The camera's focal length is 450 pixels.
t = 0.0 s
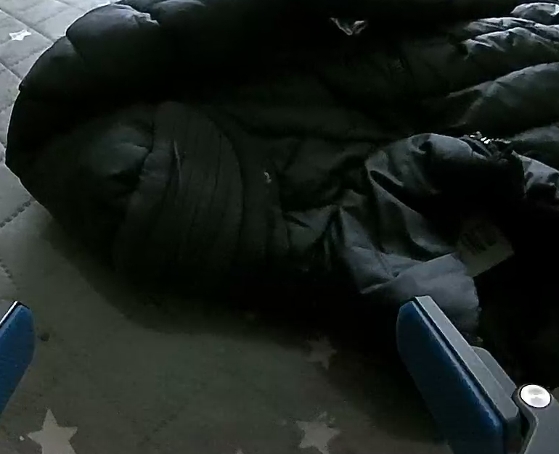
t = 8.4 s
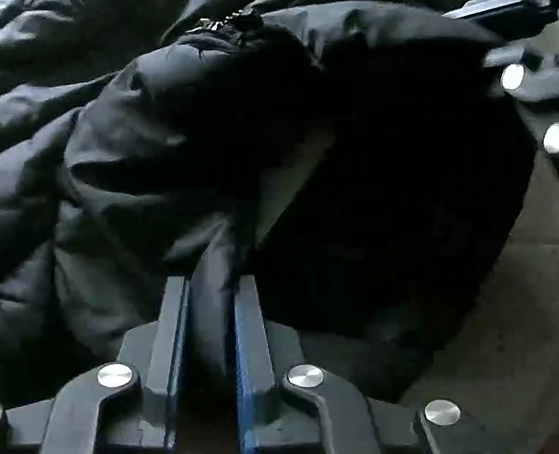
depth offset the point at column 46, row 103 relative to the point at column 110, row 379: 8.7 cm
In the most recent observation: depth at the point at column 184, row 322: 10.0 cm
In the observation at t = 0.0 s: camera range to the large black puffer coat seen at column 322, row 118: 27.6 cm
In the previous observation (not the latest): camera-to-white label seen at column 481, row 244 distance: 25.3 cm
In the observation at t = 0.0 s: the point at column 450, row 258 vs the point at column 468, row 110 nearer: The point at column 450, row 258
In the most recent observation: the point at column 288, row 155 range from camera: 16.2 cm
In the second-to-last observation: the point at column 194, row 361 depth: 22.8 cm
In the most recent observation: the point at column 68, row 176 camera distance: 14.5 cm
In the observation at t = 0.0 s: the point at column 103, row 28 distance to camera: 23.0 cm
